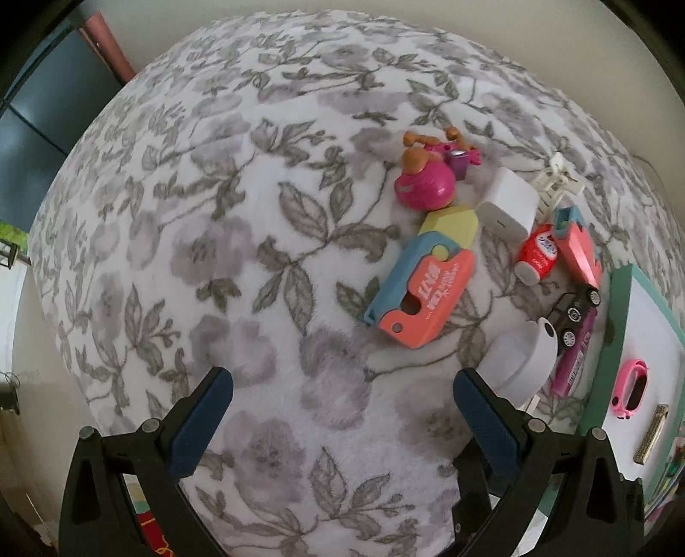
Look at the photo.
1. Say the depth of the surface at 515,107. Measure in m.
0.189
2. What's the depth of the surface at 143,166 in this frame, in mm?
207
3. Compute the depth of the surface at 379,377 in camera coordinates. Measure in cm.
15.4
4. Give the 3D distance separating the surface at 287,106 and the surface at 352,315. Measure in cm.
19.7
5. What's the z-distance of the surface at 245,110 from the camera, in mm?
204
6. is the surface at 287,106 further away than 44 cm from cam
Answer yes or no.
No
